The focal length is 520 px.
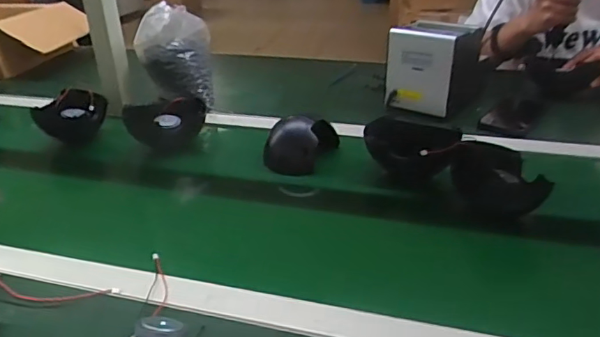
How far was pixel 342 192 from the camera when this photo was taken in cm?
79.1

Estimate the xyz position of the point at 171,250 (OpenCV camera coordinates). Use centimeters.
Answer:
(-24.0, 15.3, 96.7)

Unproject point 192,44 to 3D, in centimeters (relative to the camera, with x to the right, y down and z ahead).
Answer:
(-21.0, -24.4, 101.1)

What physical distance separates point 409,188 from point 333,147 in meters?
0.163

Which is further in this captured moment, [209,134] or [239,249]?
[209,134]

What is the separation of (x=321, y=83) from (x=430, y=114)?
304 mm

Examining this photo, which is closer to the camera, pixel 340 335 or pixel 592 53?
pixel 340 335

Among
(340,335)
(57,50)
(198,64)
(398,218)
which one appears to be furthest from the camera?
(57,50)

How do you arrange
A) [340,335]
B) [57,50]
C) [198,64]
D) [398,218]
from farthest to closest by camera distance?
[57,50] → [198,64] → [398,218] → [340,335]

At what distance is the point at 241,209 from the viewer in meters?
0.900

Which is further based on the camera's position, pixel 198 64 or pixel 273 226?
pixel 198 64

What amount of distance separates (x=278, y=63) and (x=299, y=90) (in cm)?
15.9

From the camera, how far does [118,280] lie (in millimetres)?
559

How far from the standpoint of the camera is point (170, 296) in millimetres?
530

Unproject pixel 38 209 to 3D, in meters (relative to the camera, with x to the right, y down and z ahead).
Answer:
(-0.474, 0.075, 0.937)

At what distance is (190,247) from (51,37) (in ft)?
2.112

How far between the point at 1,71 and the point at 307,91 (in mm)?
711

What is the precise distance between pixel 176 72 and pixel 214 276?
0.378 m

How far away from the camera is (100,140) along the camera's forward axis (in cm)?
88.4

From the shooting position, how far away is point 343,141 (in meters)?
0.844

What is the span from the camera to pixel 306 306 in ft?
1.666

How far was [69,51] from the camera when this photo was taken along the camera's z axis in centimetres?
125.3

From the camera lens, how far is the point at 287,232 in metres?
0.875
